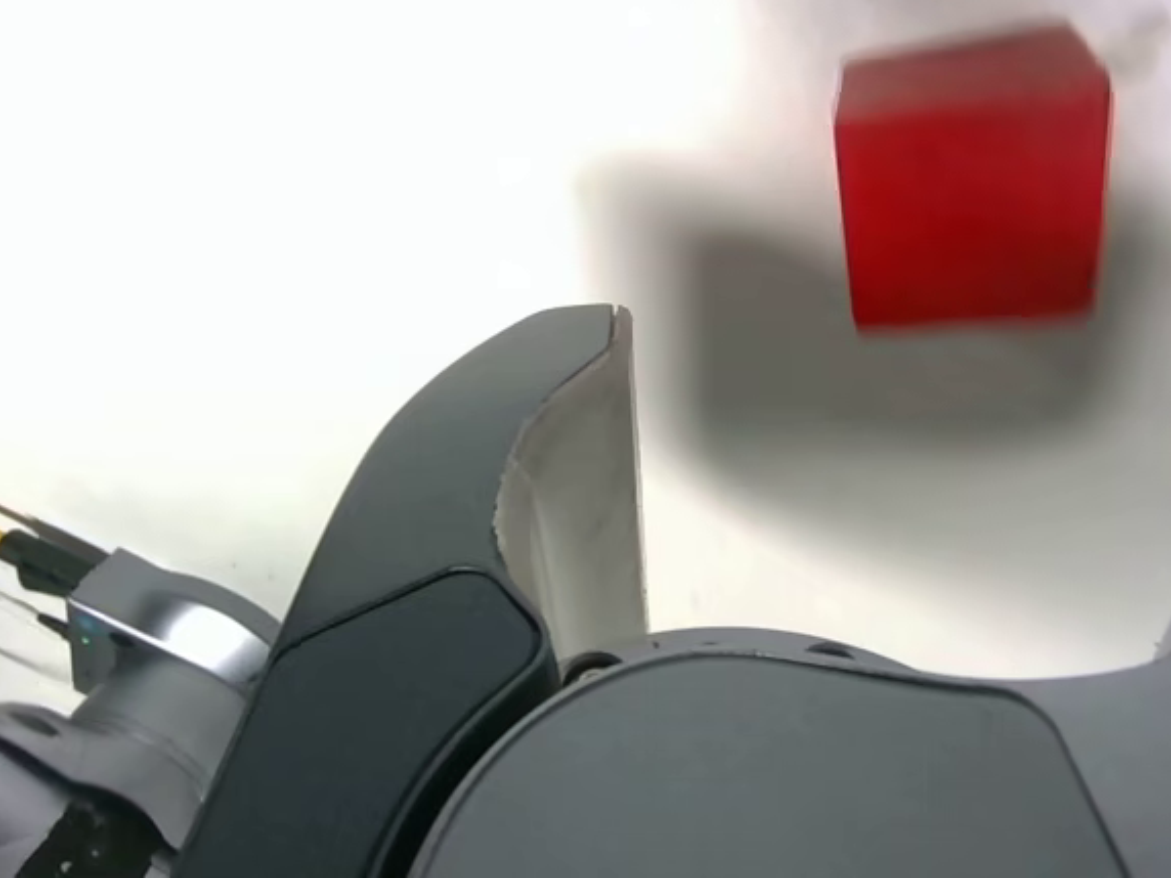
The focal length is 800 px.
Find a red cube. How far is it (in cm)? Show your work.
Pixel: (973, 177)
Edges: (841, 185), (1108, 167)
Apparent span = √((1108 - 841)² + (185 - 167)²) = 268 px
Real span ≈ 3.9 cm
Depth = focal length × real span / apparent span = 800 × 3.9 / 268 = 11.6 cm
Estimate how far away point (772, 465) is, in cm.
22.5
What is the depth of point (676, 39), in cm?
16.6
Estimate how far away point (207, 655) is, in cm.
33.6
